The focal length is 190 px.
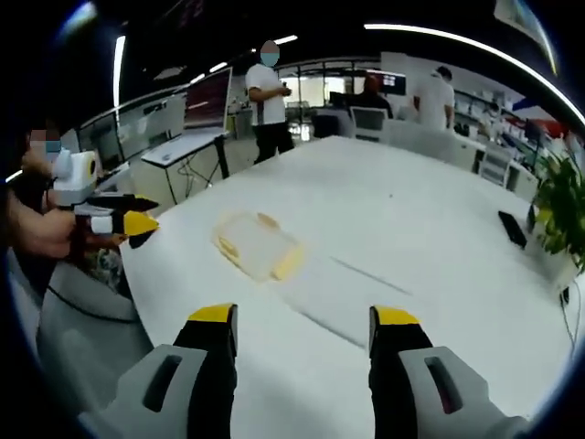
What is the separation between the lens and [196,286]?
276mm

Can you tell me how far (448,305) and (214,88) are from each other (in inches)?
35.14

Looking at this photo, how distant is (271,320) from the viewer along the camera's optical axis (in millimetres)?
233

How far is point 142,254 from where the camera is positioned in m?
0.34

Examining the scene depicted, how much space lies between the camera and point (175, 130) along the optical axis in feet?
13.49

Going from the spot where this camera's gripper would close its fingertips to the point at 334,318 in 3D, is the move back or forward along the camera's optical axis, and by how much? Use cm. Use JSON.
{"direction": "forward", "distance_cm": 10.3}

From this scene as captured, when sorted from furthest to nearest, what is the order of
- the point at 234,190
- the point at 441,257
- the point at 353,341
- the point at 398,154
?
the point at 398,154 → the point at 234,190 → the point at 441,257 → the point at 353,341

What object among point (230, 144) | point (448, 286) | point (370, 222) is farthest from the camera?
point (230, 144)

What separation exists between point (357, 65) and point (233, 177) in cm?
581.4

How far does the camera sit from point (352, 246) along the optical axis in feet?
1.11

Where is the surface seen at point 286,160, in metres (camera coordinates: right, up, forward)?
(-0.053, 0.244, 0.730)

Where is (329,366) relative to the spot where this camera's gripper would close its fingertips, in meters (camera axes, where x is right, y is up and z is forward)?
(0.023, -0.111, 0.051)

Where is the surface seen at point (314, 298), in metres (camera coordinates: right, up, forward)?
(0.021, -0.107, 0.259)

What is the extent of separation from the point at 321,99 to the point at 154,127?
4860 mm

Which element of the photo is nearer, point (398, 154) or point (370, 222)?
point (370, 222)

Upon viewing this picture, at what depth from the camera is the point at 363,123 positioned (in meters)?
2.01

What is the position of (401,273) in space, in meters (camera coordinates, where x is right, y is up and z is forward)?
(0.165, -0.083, 0.277)

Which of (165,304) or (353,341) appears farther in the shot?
(165,304)

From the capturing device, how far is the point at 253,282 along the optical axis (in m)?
0.29

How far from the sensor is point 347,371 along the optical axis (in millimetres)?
170

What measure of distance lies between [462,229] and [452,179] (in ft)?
1.20

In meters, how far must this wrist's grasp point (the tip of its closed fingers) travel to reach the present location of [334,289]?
0.15

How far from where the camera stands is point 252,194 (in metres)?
0.52

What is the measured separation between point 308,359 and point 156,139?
5.94 m

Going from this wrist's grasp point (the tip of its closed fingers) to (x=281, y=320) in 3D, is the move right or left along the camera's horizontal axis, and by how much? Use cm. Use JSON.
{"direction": "left", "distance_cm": 3.5}

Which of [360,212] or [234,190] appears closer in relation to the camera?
[360,212]

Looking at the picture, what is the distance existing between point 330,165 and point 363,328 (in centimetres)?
55.9
